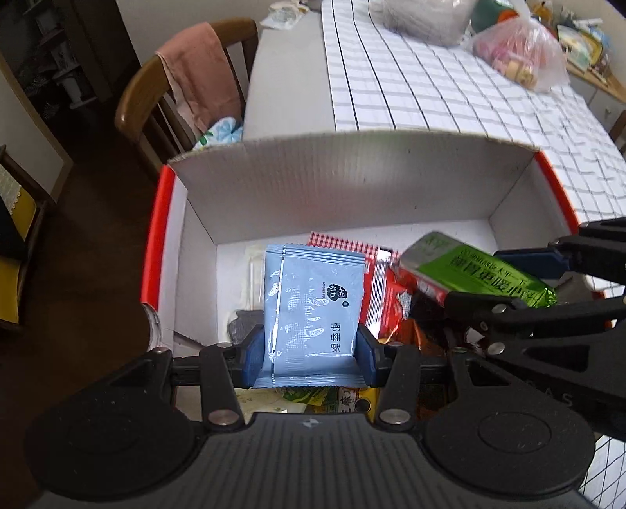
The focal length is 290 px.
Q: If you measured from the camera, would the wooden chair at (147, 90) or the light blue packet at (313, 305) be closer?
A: light blue packet
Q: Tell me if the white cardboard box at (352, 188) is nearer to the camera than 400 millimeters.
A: yes
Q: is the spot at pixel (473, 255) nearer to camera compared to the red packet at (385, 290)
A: yes
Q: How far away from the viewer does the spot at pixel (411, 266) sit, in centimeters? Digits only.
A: 19
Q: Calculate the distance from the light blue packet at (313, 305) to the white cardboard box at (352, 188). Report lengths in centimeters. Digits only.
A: 10
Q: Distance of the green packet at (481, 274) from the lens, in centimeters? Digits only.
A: 15
